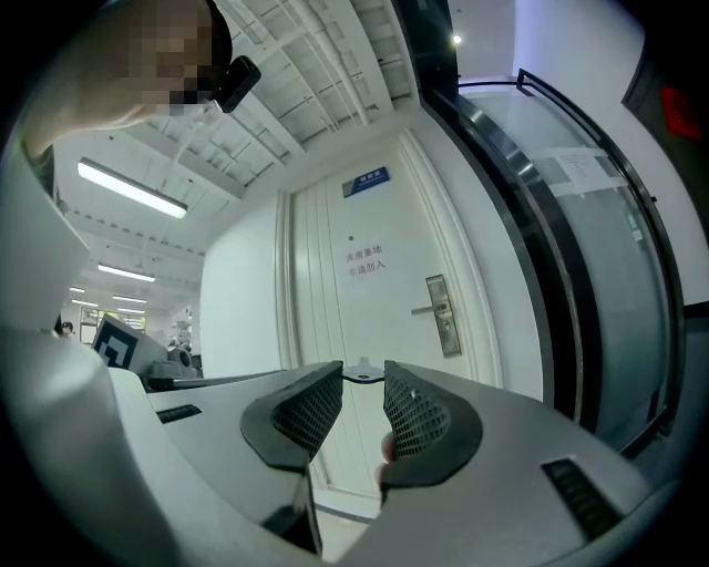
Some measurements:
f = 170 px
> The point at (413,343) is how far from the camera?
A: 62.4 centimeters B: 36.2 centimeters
A
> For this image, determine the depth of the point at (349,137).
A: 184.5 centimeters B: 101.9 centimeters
B
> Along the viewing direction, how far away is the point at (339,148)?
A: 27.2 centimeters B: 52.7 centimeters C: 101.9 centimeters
C
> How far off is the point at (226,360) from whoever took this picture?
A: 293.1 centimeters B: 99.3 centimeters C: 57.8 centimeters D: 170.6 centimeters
B
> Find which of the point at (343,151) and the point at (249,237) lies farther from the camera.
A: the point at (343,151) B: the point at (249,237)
B
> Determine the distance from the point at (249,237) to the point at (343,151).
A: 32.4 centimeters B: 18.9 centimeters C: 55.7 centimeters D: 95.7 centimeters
D
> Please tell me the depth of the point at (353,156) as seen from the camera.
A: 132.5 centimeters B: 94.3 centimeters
B
